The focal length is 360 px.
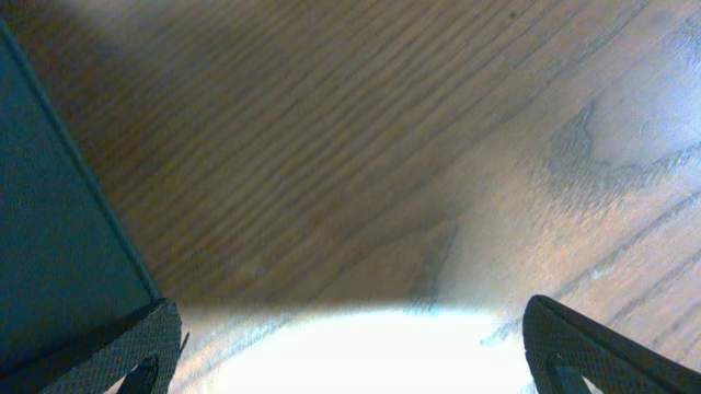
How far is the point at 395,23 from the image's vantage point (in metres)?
0.146

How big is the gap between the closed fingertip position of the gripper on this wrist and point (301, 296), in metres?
0.048

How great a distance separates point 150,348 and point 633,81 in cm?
19.7

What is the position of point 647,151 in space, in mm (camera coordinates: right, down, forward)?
(124, -18, 145)

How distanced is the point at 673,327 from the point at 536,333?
0.103 m

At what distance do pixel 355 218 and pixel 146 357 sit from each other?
82mm

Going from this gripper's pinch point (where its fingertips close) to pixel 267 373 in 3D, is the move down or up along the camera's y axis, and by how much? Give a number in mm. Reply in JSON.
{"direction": "down", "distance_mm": 34}

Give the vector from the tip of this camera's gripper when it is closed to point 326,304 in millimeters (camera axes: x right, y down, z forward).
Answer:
(-8, 8, 44)

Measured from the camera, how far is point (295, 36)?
0.145 meters

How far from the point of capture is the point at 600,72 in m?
0.147

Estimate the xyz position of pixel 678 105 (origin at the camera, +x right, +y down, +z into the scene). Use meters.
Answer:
(0.138, -0.037, 0.147)

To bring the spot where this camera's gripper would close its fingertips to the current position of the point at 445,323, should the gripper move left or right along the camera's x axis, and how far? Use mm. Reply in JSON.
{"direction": "right", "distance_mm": 39}

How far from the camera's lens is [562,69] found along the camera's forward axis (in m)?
0.147

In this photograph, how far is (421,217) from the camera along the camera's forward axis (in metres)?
0.142

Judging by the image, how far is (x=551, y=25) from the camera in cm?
14.8

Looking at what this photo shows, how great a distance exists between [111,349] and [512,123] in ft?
0.492

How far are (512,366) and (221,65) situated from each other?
167mm

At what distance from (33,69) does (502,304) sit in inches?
8.25

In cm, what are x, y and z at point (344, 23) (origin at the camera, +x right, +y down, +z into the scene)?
(-0.1, -7.1, 14.6)

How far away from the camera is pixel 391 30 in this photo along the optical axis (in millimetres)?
146

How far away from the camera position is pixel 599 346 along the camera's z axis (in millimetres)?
65

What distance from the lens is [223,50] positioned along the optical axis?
0.473 feet
